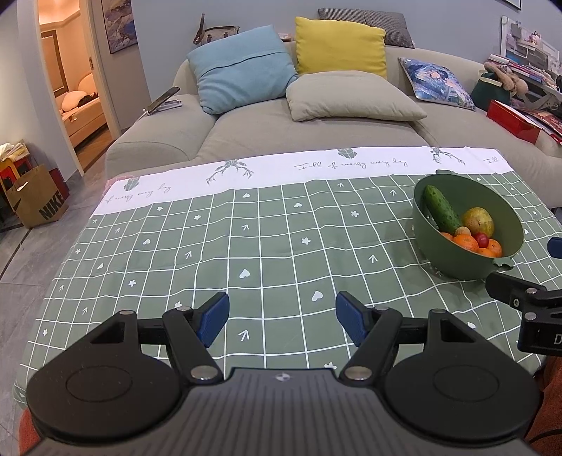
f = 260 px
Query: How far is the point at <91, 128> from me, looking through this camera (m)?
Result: 2.554
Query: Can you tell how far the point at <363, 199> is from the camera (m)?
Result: 0.469
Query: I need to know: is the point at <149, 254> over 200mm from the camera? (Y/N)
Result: Y
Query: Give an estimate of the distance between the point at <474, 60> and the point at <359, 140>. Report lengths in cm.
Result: 141.6
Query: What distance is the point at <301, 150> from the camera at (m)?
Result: 0.658
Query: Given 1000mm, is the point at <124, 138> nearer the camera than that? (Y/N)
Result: Y
